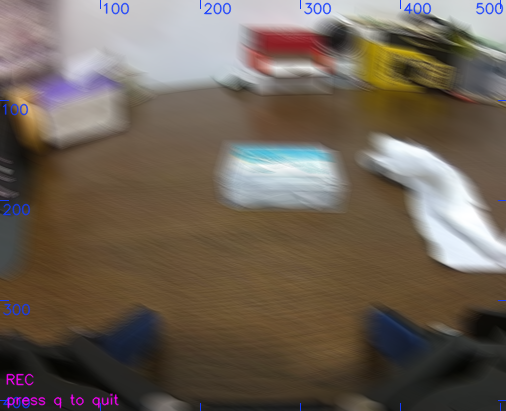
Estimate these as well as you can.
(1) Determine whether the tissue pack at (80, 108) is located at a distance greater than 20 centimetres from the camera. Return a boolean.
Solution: true
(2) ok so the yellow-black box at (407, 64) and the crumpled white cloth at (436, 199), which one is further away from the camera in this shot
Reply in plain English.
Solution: The yellow-black box is further away.
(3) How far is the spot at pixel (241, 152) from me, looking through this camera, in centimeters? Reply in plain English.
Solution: Its depth is about 25.1 centimetres.
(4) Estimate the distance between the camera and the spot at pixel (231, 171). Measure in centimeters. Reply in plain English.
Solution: 22.7 centimetres.
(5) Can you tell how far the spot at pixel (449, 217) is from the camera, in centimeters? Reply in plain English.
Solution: The spot at pixel (449, 217) sits about 19.9 centimetres away.
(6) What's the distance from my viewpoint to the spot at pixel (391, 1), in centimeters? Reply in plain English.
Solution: Maybe 52.9 centimetres.
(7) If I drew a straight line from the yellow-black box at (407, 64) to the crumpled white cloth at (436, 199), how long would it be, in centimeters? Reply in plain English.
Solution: It comes to 43.5 centimetres.
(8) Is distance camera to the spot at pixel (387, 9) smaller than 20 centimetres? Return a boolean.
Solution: false
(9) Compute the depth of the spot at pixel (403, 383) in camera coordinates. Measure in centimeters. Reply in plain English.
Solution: Around 6.1 centimetres.
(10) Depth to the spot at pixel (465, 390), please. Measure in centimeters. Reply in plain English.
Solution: Its depth is about 5.2 centimetres.
